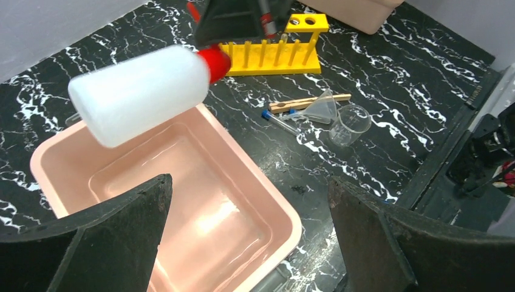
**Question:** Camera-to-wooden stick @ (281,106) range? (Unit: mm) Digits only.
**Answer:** 530

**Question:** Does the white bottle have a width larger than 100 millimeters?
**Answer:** no

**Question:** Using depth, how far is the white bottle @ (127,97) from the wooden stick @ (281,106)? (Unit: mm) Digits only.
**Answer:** 374

